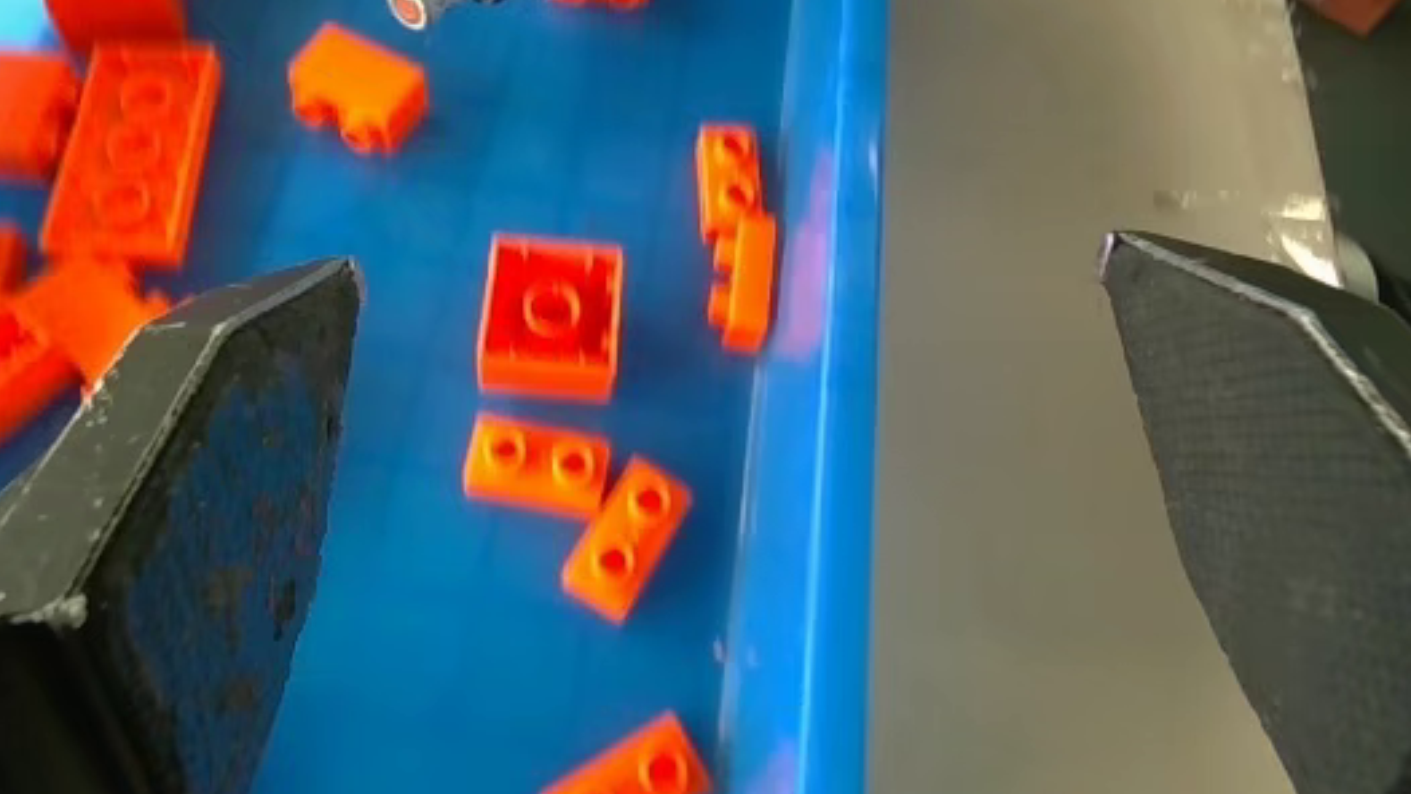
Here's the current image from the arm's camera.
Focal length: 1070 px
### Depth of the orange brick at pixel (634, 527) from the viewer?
Roughly 9 inches.

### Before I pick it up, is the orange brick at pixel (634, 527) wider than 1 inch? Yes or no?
No.

